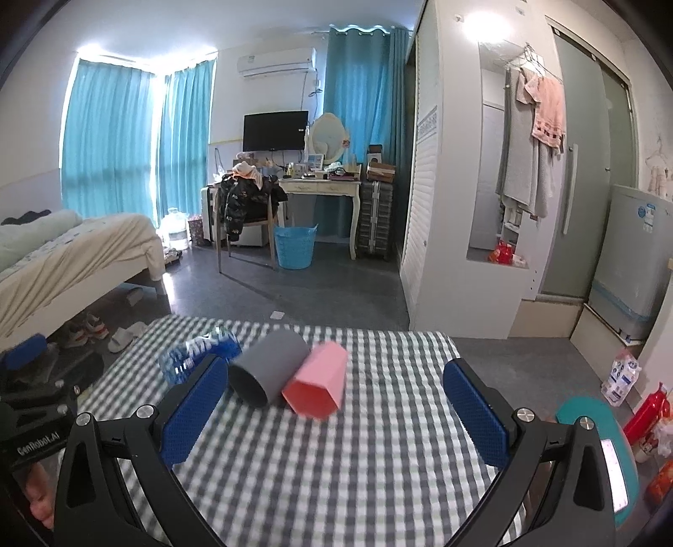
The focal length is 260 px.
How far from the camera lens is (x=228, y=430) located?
0.837 feet

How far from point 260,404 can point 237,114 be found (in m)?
3.137

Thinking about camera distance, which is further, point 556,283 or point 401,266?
point 401,266

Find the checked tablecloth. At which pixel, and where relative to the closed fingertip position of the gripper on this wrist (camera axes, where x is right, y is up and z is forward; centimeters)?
(337, 463), offset (-0.1, -15.7, 10.2)

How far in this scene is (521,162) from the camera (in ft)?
2.763

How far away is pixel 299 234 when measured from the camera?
2052 millimetres

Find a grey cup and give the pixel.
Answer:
(267, 366)

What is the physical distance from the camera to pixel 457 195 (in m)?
1.009

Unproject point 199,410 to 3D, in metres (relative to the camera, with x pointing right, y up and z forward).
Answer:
(-0.050, -0.046, 0.076)

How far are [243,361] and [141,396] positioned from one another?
0.184 metres

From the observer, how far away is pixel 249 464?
0.218m

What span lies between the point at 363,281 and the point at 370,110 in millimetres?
1762

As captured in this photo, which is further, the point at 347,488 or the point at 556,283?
the point at 556,283

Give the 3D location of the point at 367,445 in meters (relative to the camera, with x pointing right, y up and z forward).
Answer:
(0.036, -0.185, 0.254)

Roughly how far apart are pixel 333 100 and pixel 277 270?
6.035 feet

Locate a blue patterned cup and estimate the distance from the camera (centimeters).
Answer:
(198, 351), 28.9 centimeters

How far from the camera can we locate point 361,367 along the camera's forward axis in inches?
14.76

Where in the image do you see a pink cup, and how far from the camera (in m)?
[318, 385], 0.266 m

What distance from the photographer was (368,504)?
185 millimetres

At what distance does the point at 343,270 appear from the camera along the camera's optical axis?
213.1 cm

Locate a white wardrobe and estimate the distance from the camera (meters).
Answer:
[442,210], 1.050 meters
